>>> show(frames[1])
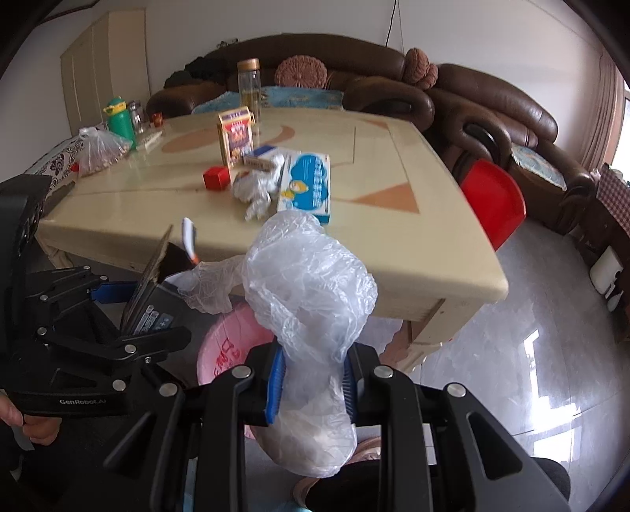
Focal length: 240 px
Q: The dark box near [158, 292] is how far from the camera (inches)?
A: 4.6 inches
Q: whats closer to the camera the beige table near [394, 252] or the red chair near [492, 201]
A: the beige table
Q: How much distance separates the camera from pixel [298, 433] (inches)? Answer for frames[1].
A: 3.3 inches
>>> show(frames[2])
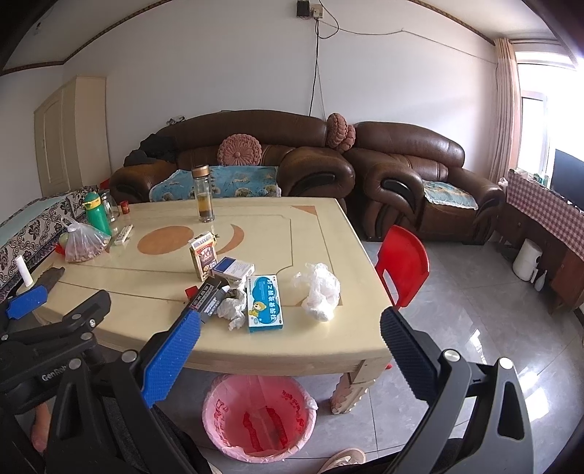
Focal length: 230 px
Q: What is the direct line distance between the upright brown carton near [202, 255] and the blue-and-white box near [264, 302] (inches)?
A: 7.3 inches
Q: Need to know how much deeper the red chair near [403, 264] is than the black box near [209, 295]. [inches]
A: 10.5 inches
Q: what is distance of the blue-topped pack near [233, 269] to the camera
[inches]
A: 20.2 inches
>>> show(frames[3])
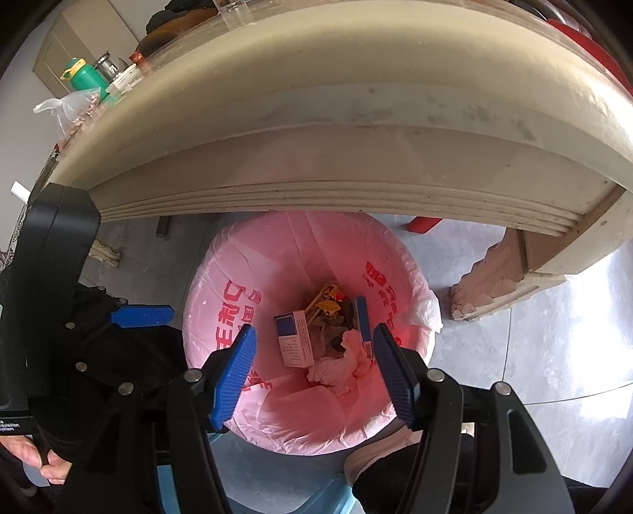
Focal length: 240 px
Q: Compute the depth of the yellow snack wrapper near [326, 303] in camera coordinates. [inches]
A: 14.9 inches
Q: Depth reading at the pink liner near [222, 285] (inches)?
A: 11.3 inches
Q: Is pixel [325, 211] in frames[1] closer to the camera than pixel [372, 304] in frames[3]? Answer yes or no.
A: yes
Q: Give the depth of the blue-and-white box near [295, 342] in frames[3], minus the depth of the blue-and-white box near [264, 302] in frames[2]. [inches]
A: -2.4 inches
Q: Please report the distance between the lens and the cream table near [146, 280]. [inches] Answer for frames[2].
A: 19.2 inches
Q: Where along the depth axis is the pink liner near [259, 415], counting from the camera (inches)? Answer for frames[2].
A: 22.9 inches
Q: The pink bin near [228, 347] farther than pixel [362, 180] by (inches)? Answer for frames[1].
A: 2.3 inches
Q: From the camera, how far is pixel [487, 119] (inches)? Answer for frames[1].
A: 34.5 inches
